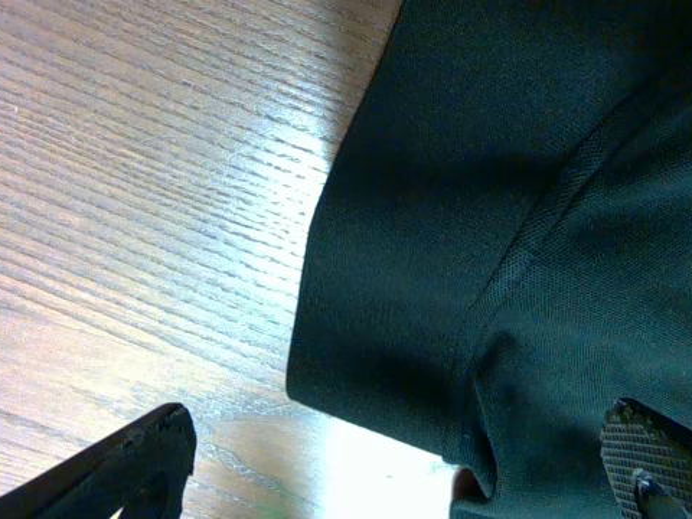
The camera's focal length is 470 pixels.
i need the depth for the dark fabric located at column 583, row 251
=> The dark fabric sits about 0.151 m away.
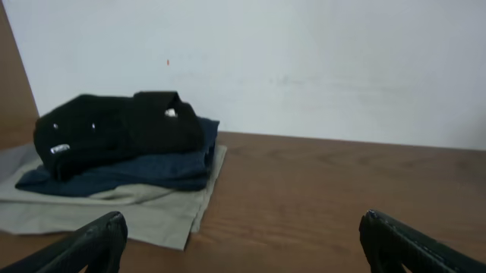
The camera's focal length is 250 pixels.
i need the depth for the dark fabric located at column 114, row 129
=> The dark fabric located at column 114, row 129 sits about 0.377 m away.
